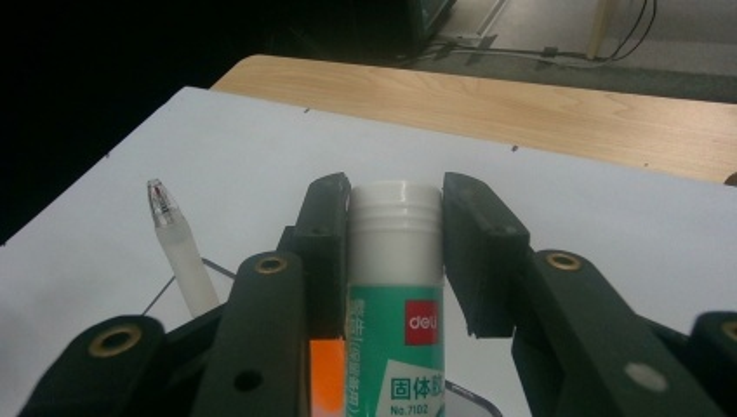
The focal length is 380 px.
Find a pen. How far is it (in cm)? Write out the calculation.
Location: (172, 230)
Edges: (165, 251), (192, 240)
Size in the image = sqrt((192 - 165)**2 + (251 - 240)**2) = 29 px
Real size ~ 1.0 cm
Depth = focal length * real size / size in the image = 380 * 1.0 / 29 = 13.1 cm
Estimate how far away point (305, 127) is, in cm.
35.8
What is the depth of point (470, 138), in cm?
32.5
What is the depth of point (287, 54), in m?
1.398
